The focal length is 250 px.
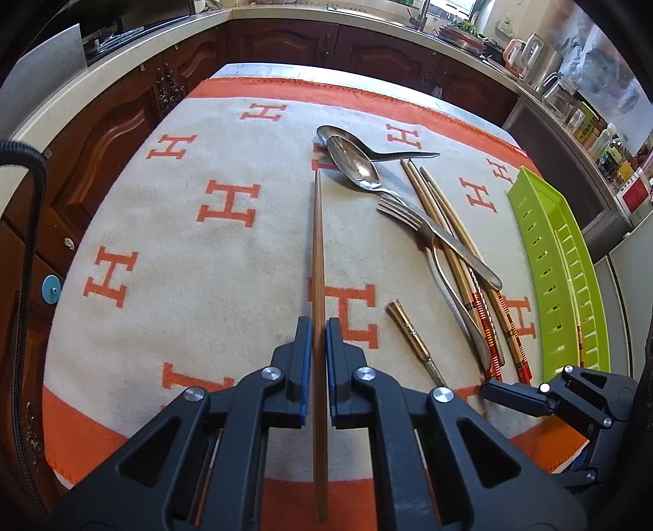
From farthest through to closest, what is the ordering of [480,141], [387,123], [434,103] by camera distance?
[434,103] > [480,141] > [387,123]

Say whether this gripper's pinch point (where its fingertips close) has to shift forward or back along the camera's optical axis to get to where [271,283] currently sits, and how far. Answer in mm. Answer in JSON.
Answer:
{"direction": "forward", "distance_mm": 29}

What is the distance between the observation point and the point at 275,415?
0.067m

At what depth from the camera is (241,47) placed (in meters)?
0.588

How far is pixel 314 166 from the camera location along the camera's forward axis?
0.223 m

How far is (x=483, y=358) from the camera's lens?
147 mm

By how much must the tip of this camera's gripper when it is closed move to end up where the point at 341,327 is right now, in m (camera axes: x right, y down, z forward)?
(0.014, 0.010, 0.022)

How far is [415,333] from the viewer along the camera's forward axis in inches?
5.98

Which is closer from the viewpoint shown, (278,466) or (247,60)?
(278,466)

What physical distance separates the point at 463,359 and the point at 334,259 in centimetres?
12.2

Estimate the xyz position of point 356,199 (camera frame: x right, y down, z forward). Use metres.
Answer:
(0.031, -0.048, 0.209)

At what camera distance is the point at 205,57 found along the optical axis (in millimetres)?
473

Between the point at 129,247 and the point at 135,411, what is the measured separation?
0.120 m

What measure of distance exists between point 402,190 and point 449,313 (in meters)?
0.122

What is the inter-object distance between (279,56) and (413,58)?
1.489ft

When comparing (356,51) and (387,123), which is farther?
(356,51)

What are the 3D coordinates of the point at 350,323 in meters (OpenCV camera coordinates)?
(0.020, 0.042, 0.155)

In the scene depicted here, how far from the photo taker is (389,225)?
20.0 centimetres

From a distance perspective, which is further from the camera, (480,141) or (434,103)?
(434,103)

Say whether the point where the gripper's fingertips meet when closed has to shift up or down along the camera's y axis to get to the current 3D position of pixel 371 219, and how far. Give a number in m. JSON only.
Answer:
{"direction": "up", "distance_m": 0.065}

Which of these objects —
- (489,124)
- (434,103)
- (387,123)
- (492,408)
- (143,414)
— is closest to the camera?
(143,414)

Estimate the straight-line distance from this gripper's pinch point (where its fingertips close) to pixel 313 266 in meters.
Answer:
0.038

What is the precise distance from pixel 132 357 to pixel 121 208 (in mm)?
133

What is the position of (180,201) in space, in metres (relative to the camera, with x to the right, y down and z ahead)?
(-0.115, -0.045, 0.181)

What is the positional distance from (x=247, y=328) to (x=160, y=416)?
3.56 inches

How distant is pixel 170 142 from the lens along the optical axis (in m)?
0.218

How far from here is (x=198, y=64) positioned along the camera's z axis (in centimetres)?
45.4
